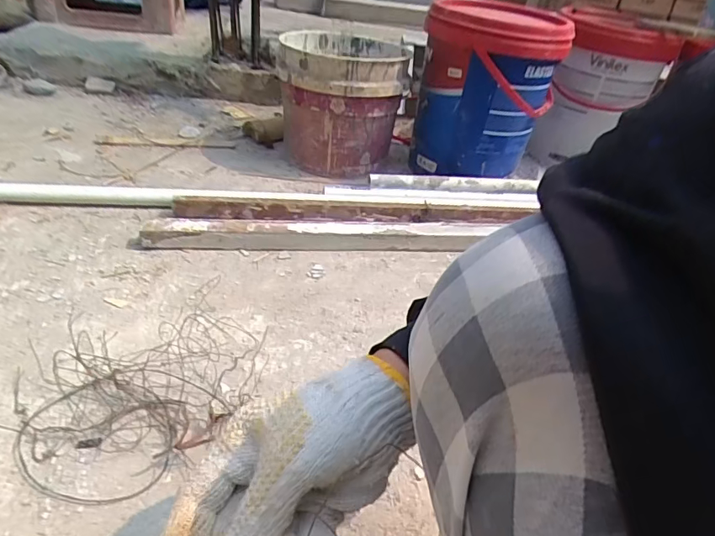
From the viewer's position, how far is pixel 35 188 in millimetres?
881

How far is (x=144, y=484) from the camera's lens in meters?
0.482

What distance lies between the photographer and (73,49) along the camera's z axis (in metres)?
1.410

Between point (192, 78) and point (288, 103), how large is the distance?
1.692 feet

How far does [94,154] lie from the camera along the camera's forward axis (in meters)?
1.077

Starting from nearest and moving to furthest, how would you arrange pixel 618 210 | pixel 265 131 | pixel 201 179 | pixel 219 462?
pixel 618 210 < pixel 219 462 < pixel 201 179 < pixel 265 131

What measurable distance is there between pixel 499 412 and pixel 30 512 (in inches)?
19.11

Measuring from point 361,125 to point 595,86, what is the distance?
574mm

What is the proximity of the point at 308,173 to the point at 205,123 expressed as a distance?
1.343 feet

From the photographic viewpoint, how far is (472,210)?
969 mm

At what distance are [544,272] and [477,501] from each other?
0.283 ft

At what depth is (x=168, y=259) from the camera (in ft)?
2.571

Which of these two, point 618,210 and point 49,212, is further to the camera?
point 49,212

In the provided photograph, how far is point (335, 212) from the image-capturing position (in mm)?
898

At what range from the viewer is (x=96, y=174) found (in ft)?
3.269

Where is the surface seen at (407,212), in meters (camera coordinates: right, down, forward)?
(0.097, -0.109, 0.937)

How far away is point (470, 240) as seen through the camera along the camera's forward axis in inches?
35.19

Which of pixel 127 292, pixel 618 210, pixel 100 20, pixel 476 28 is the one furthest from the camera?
pixel 100 20

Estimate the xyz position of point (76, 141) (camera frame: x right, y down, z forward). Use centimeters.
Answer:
(-65.8, -29.6, 112.6)

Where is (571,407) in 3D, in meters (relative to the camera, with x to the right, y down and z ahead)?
(0.066, 0.043, 0.149)

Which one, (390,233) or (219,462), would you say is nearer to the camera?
(219,462)

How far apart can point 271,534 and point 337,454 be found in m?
0.047

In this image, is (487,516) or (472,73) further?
(472,73)
